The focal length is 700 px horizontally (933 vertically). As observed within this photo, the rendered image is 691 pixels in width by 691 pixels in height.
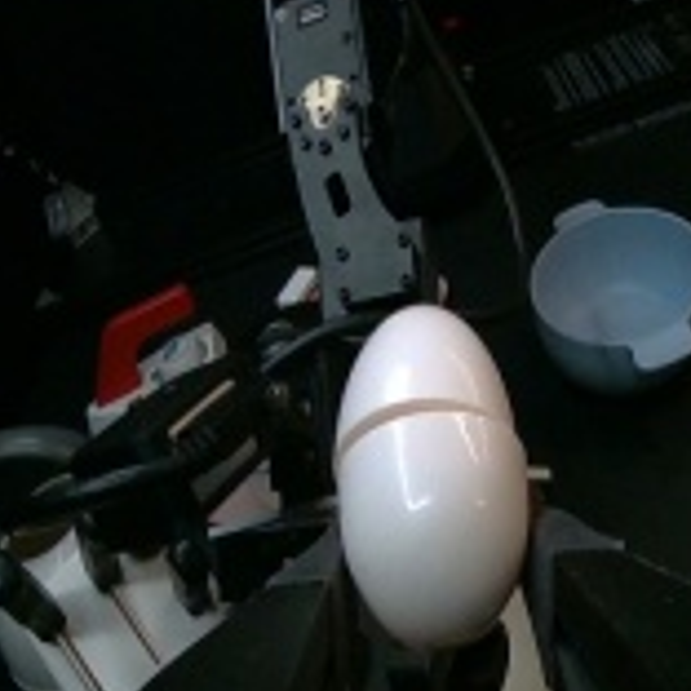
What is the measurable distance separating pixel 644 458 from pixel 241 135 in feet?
1.741

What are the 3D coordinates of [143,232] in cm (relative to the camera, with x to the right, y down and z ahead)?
(-21.5, -9.0, 79.0)

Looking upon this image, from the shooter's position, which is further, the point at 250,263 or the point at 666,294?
the point at 250,263

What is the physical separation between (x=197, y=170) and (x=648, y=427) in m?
0.545

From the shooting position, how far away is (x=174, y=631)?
0.293 meters

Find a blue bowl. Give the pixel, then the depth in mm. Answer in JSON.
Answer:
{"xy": [617, 285], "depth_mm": 525}

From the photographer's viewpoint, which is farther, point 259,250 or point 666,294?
point 259,250

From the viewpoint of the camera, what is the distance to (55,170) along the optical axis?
78.3 cm

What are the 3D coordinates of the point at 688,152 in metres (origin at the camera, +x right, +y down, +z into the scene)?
(0.312, -0.133, 0.615)

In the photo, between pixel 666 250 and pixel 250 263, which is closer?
pixel 666 250

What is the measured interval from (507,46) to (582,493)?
0.514 m

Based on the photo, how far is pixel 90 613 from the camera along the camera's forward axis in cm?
29.0

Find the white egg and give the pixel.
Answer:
(431, 462)

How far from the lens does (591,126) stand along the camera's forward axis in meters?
0.686

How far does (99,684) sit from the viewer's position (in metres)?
0.281

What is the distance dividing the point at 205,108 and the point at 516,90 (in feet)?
1.103

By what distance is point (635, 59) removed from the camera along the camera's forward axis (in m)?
0.738

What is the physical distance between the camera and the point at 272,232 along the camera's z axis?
743 mm

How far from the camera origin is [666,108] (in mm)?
676
